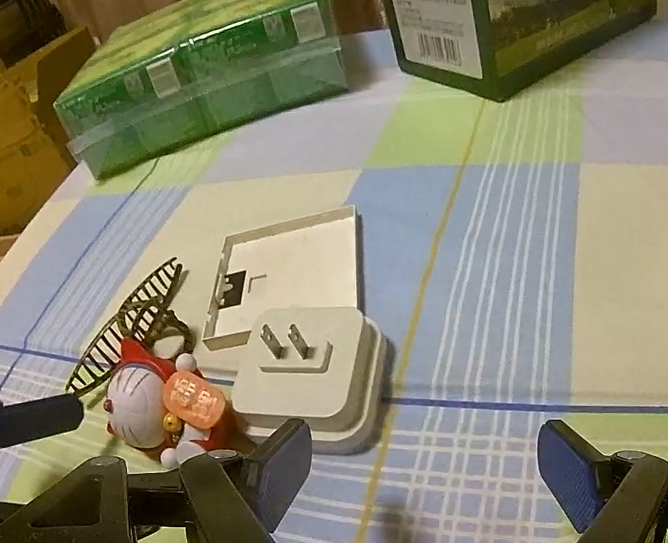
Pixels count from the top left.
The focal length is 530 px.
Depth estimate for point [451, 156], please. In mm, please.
350 millimetres
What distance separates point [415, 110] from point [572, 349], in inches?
10.0 inches
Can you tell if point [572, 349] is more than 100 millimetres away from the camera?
yes
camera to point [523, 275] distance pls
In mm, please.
258 millimetres
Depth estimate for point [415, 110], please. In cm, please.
40.9 centimetres
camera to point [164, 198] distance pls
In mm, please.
427 millimetres
